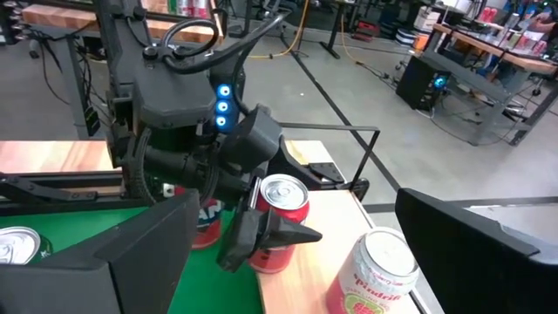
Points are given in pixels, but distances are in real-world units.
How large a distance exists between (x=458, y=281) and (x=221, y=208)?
1.096ft

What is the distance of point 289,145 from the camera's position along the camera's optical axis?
0.679 meters

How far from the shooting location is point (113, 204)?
441 millimetres

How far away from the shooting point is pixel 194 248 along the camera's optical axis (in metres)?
0.403

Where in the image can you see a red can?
(281, 214)

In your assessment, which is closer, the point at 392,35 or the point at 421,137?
the point at 421,137

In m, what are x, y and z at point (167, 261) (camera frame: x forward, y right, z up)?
(0.081, -0.032, -0.031)

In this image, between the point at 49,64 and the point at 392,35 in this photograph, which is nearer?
the point at 49,64

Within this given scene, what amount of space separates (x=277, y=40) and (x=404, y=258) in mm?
4449

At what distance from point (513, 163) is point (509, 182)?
403mm

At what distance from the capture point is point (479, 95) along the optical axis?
2.831 meters

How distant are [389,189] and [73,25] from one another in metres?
1.923

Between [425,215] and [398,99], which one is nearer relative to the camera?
[425,215]

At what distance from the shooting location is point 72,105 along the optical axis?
137.5 cm

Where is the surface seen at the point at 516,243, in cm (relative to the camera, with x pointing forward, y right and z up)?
(6.5, 5.6, -2.1)

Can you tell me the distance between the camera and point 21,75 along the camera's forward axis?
2288 millimetres

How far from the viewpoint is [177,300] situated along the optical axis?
0.354m

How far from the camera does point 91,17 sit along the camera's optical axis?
119.1 cm
